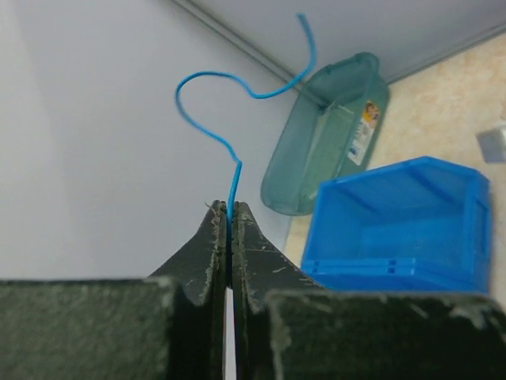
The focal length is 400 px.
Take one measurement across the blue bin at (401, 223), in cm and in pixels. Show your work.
Actual span ≈ 24.8 cm
Opposite edges: (311, 222), (490, 225)
Span in pixels = sqrt((490 - 311)^2 + (225 - 222)^2) = 179 px
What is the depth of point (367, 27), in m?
0.812
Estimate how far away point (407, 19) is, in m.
0.764
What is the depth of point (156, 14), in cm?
86.8
